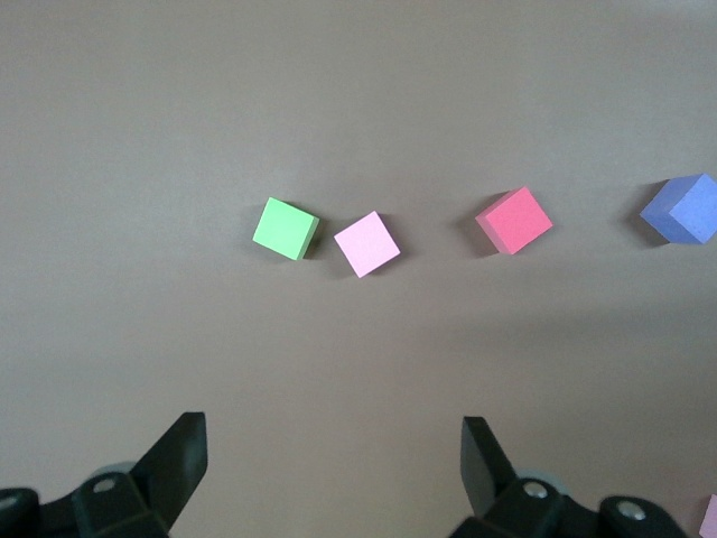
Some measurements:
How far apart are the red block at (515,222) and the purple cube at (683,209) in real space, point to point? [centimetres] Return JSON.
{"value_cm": 20.1}
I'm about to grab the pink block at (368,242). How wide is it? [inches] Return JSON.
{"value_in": 2.3}
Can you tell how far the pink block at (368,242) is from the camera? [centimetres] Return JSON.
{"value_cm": 53.3}
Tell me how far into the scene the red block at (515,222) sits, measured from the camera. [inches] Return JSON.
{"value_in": 20.8}
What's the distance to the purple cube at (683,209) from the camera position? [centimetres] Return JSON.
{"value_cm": 51.7}
